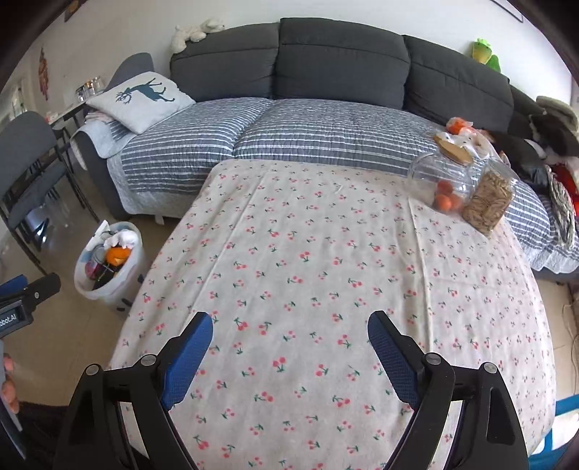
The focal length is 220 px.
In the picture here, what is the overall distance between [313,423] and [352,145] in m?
0.528

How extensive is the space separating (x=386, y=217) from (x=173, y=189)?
613mm

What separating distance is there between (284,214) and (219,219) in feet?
0.365

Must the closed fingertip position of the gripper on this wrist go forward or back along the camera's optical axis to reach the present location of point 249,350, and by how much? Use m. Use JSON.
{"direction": "forward", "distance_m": 0.098}

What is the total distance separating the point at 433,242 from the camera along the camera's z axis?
12.70 inches

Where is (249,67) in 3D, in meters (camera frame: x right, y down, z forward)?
(-0.180, -0.814, 0.705)

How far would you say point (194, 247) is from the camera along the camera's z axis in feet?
1.078

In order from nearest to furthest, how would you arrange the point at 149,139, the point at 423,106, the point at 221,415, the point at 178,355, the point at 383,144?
the point at 178,355
the point at 221,415
the point at 383,144
the point at 149,139
the point at 423,106

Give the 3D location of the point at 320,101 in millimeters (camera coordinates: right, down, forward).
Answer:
(114, -594, 717)

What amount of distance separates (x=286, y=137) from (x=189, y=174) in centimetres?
29.1

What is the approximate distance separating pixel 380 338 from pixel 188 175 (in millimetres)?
637

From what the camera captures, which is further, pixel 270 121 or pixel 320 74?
pixel 320 74

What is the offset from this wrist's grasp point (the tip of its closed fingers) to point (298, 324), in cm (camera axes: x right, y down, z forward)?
(0.7, 4.4, 12.0)

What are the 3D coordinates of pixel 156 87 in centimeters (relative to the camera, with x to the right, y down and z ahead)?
(-54.8, -68.1, 59.0)

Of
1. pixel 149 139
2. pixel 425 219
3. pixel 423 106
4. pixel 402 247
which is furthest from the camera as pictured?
pixel 423 106

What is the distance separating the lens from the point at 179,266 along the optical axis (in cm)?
30.6

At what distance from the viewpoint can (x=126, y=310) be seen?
0.351m

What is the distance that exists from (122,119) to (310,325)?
0.889 metres

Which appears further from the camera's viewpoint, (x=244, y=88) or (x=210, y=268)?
(x=244, y=88)

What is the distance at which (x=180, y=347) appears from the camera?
78 mm

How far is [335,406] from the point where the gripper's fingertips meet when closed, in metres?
0.138

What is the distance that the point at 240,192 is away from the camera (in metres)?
0.412

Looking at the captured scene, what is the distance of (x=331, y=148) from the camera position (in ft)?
1.553

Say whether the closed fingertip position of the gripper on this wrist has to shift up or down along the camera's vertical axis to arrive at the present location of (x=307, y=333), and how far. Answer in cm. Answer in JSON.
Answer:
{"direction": "down", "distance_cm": 5.3}

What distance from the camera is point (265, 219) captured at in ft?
1.187

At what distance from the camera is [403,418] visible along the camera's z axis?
16.6cm

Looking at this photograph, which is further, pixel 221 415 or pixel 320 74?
pixel 320 74
